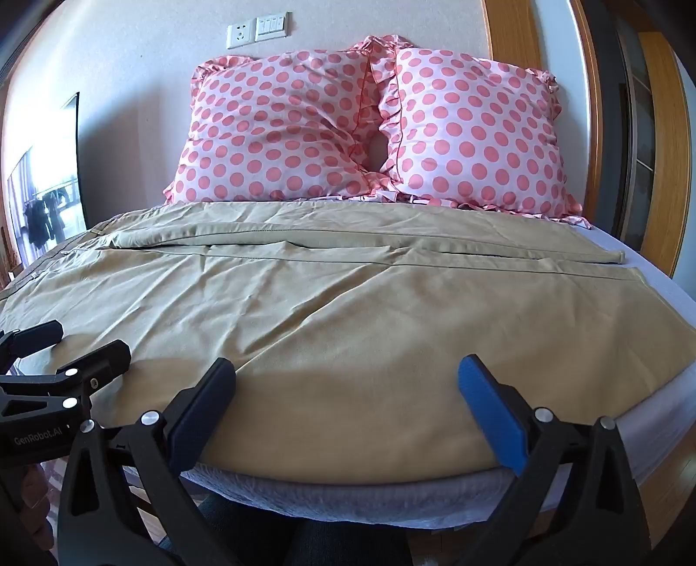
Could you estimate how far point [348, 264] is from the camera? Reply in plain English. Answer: Point [348, 264] has a depth from the camera of 8.5 inches.
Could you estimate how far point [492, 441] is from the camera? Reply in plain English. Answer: Point [492, 441] has a depth from the camera of 2.8 inches.
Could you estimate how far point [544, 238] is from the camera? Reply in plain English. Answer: Point [544, 238] has a depth from the camera of 11.4 inches.
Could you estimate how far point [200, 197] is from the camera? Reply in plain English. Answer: Point [200, 197] has a depth from the camera of 17.7 inches.
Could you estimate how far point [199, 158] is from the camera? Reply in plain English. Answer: Point [199, 158] has a depth from the camera of 17.5 inches.
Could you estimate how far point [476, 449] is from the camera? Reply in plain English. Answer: Point [476, 449] has a depth from the camera of 3.1 inches.
